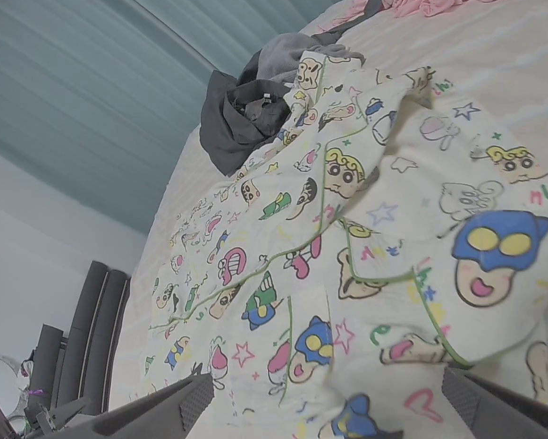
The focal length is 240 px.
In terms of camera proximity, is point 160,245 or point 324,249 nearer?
point 324,249

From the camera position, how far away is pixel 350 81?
0.921ft

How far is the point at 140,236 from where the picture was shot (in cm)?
240.3

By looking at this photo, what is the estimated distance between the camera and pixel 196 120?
1668 mm

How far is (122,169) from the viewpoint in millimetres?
1896

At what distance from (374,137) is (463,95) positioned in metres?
0.109

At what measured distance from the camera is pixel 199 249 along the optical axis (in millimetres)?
415

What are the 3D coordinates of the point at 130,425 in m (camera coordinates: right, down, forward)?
(-0.039, 0.049, 0.045)

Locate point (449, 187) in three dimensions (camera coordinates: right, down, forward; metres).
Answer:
(0.123, -0.026, 0.147)

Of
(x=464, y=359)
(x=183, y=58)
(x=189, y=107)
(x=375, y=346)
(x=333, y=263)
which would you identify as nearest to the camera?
(x=464, y=359)

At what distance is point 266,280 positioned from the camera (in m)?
0.228

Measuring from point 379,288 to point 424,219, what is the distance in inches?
2.28

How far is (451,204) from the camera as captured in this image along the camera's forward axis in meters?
0.138

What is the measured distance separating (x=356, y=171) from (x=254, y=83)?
0.326 metres

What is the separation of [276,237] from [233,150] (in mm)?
266

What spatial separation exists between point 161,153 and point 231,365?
193.2 cm

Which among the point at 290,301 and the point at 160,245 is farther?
the point at 160,245

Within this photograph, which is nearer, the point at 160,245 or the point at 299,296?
the point at 299,296

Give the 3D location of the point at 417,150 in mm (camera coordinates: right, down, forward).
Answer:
(120, -63, 185)

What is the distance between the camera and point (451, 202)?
13.9 centimetres

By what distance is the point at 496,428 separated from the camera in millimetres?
35

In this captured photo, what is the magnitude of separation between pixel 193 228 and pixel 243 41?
4.383 ft

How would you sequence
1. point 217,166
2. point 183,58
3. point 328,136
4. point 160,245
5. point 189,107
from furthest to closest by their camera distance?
point 189,107 → point 183,58 → point 160,245 → point 217,166 → point 328,136
